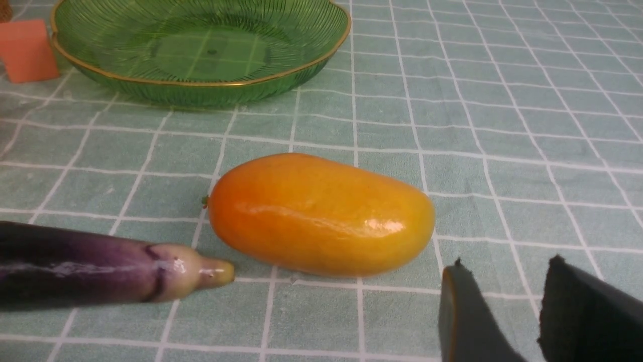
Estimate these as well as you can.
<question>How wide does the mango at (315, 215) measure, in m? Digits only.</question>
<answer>0.059</answer>
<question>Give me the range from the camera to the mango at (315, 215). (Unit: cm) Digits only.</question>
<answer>21.1</answer>
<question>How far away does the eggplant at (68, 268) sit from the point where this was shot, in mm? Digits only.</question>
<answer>185</answer>
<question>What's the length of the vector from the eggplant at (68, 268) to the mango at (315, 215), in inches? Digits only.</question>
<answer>4.1</answer>
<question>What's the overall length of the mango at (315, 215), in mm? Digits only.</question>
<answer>111</answer>
